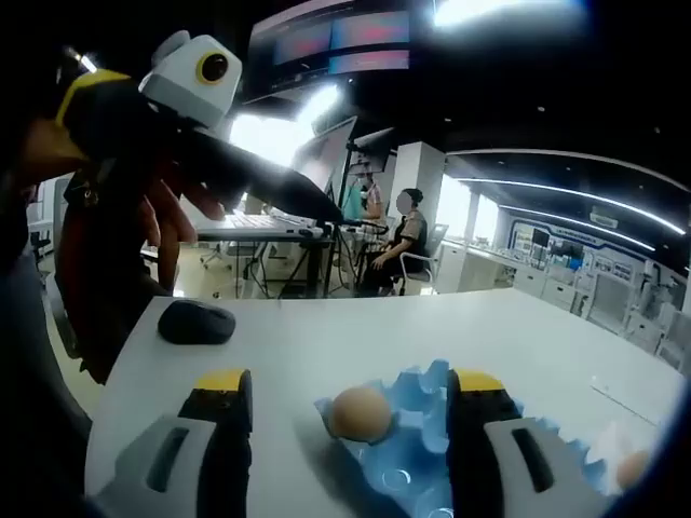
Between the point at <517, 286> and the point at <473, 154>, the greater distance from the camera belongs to the point at <473, 154>.
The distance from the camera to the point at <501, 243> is 5.1 m.
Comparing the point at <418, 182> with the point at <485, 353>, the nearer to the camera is the point at <485, 353>.
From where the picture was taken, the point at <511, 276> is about 2.8 m away.
